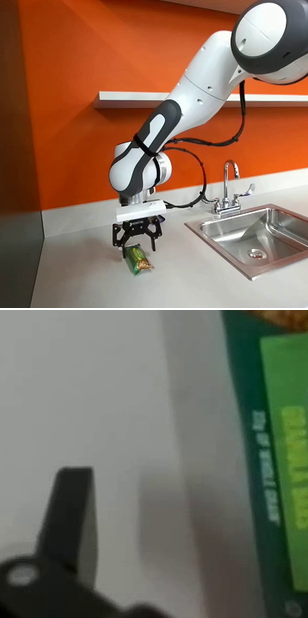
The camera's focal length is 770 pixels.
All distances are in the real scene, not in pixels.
The estimated distance from pixel (233, 462) to pixel (216, 588) is 0.03 m.
Pixel (15, 577) has a depth from the camera of 0.11 m.
The distance from the camera to pixel (63, 505) is 0.14 m.
